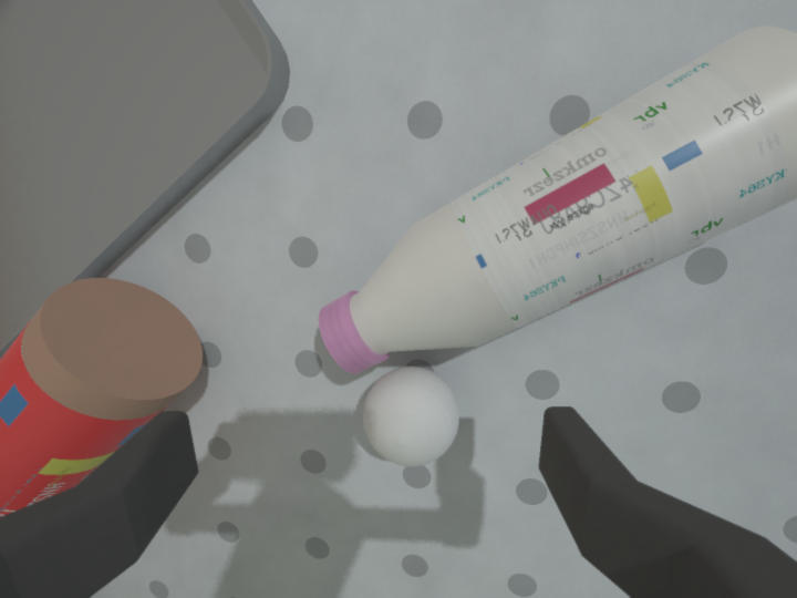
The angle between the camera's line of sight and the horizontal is 73°.
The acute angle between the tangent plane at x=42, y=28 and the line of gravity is 90°.
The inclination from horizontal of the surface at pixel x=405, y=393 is 52°.
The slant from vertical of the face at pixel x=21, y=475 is 61°.
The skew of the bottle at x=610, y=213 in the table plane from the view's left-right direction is 30°.
